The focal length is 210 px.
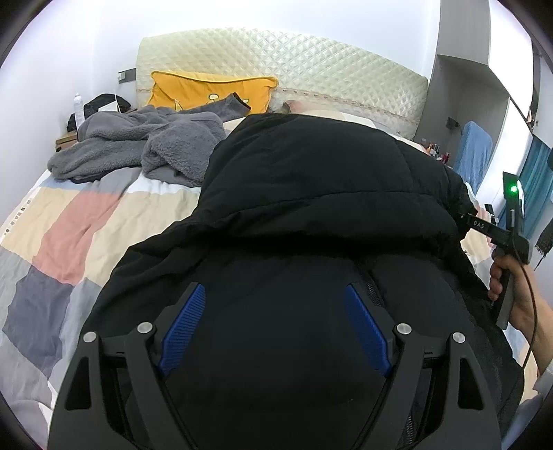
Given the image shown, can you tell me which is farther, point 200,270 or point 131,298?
point 200,270

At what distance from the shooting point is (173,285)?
177 millimetres

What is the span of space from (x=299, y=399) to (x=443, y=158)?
5.483 ft

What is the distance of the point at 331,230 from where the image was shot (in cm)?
21.2

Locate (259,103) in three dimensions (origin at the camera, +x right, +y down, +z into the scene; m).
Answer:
(-0.064, -0.545, 0.812)

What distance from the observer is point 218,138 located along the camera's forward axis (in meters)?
0.489

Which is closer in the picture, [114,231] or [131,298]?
[131,298]

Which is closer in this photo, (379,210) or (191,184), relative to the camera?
(379,210)

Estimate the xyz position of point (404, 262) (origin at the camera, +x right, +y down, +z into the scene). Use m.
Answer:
(0.159, 0.040, 0.222)

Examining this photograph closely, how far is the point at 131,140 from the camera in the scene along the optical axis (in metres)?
0.446

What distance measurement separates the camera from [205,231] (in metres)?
0.217

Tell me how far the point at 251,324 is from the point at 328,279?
0.087m

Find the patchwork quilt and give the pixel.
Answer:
(69, 221)

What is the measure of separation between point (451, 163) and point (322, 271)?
1545 millimetres

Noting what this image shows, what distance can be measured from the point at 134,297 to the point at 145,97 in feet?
3.904

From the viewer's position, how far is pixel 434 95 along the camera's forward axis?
890 mm

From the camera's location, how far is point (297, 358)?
0.127 metres

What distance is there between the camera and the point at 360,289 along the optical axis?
10.0cm
